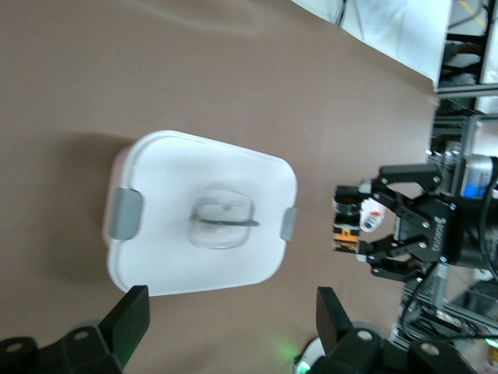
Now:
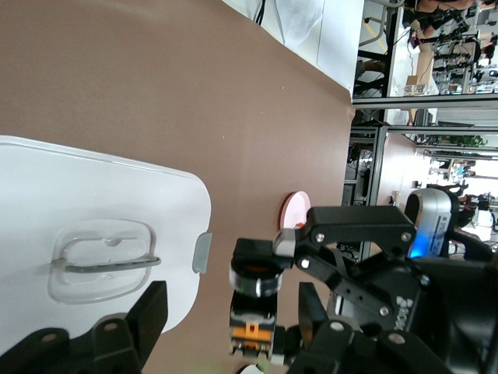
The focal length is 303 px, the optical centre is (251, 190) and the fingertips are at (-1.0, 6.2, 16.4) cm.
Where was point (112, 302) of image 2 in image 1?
[224, 251]
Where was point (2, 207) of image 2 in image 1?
[167, 177]
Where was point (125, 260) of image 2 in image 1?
[234, 220]
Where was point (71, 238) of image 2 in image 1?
[202, 201]
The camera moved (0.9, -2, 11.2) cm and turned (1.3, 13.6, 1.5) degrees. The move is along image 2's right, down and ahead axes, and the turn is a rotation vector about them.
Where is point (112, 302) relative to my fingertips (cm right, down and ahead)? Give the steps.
Match in image 1: (224, 251)
Lens distortion: small
With the camera's turn undone = (224, 251) rotated by (-1.3, -13.6, -1.5) degrees = (150, 263)
Disparity in y = 263 - 302 = -39 px
Pixels from centre = 263 - 190 = 73 px
Depth = (focal length * move down - pixels from centre * move ahead) / disparity = (303 * (-2) - 73 * 11.2) / (-39) = (-606 - 817.6) / (-39) = -1423.6 / (-39) = 36.5 cm
Right of the camera ~ -16.9 cm
Down from the camera ~ 13.6 cm
From the fingertips = (right, down, depth) - fingertips = (-16.9, 13.6, 36.5) - (-1.0, 6.2, 16.4) = (-15.9, 7.4, 20.1) cm
Between the fingers? no
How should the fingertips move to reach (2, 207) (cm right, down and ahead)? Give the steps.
Match in image 1: (167, 177)
Lens distortion: small
With the camera's turn undone = (167, 177) rotated by (-1.3, -13.6, -1.5) degrees = (82, 186)
Disparity in x = 82 - 2 = 80 px
Pixels from centre = 82 - 251 = -169 px
Depth = (focal length * move right - pixels from centre * move ahead) / disparity = (303 * 0.9 - (-169) * 11.2) / 80 = (272.7 - (-1892.8)) / 80 = 2165.5 / 80 = 27.1 cm
Right of the camera ~ -22.6 cm
Down from the camera ~ 1.6 cm
From the fingertips = (right, down, depth) - fingertips = (-22.6, 1.6, 27.1) - (-1.0, 6.2, 16.4) = (-21.6, -4.6, 10.7) cm
Between the fingers? no
